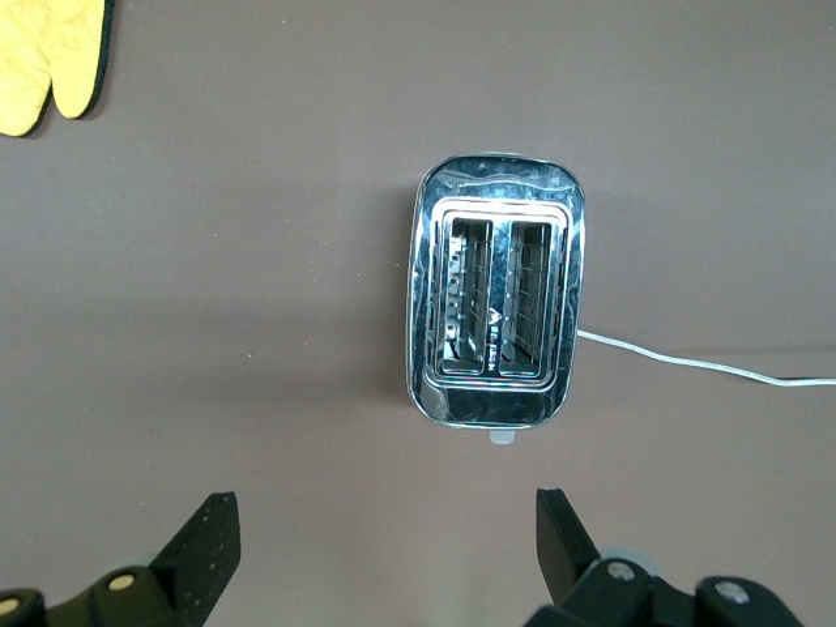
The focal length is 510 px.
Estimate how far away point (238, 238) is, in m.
0.617
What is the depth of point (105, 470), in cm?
65.1
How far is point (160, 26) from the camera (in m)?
0.585
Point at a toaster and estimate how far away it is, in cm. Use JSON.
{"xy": [497, 307], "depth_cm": 45.1}
